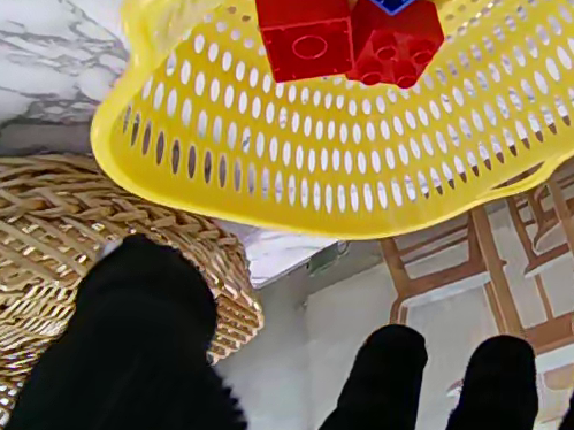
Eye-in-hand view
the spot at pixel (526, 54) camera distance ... 0.25 metres
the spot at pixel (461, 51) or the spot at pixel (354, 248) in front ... the spot at pixel (461, 51)
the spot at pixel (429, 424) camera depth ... 0.67 metres
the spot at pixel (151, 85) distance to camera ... 0.22 metres
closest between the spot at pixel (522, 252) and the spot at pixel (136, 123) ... the spot at pixel (136, 123)
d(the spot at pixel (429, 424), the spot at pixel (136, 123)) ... 0.57 metres
